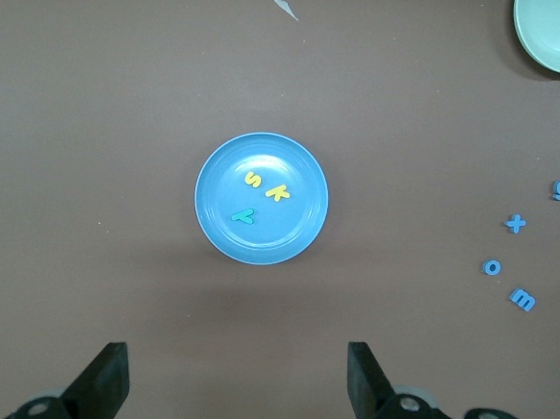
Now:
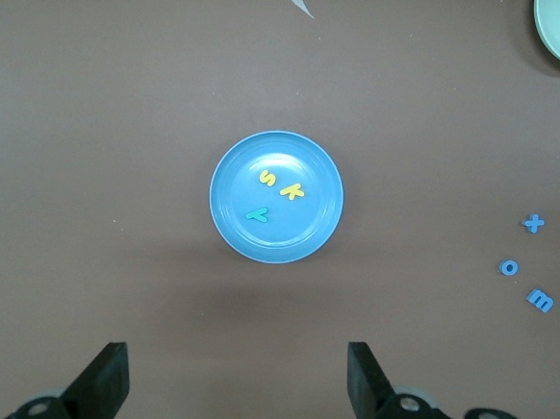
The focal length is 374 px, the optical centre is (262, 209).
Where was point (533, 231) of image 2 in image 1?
[515, 231]
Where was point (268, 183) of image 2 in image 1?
[254, 184]
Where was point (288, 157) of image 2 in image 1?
[273, 158]
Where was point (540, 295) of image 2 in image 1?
[522, 294]
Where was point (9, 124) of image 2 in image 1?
out of view
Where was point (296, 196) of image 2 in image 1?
[282, 197]
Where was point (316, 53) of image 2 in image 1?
[300, 55]
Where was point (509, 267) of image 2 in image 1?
[492, 267]
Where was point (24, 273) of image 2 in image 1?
[7, 276]
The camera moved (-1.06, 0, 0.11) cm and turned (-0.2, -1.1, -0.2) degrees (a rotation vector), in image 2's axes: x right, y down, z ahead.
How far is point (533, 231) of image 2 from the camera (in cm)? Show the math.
Same point in image 1: (515, 231)
Lens distortion: small
Without the rotation = (515, 231) rotated by (0.2, 1.1, 0.2) degrees = (525, 231)
Shift in x = 525 - 533 = -8 px, too small to triangulate
Depth by eye ≈ 58.1 cm
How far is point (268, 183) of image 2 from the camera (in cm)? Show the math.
Same point in image 1: (254, 184)
Lens distortion: small
Without the rotation = (254, 184) rotated by (0.2, 1.1, 0.2) degrees = (261, 183)
Shift in x = 261 - 268 = -7 px, too small to triangulate
Depth by eye ≈ 56.5 cm
